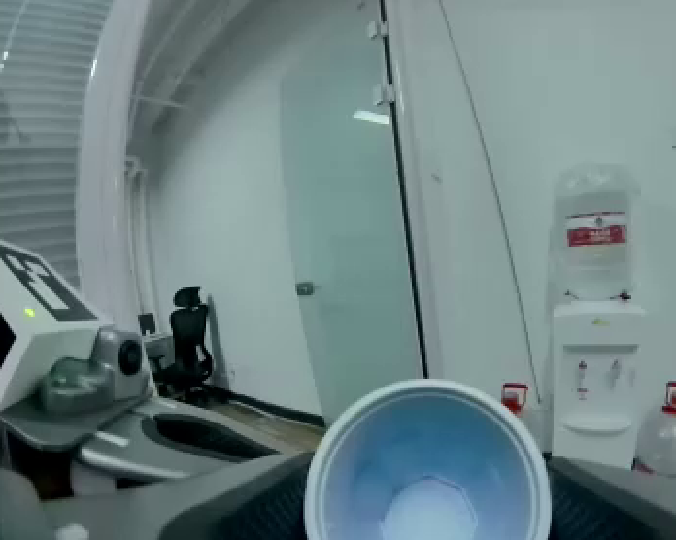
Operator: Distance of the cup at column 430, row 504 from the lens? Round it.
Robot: That's 8 cm.
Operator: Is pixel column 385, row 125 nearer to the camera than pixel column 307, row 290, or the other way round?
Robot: Pixel column 385, row 125 is nearer the lens.
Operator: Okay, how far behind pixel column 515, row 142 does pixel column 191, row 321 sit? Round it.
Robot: Close to 166 cm.
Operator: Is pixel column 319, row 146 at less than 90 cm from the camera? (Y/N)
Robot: N
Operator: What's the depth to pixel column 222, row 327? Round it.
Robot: 264 cm from the camera.
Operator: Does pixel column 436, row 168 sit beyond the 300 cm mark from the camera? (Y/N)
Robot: N
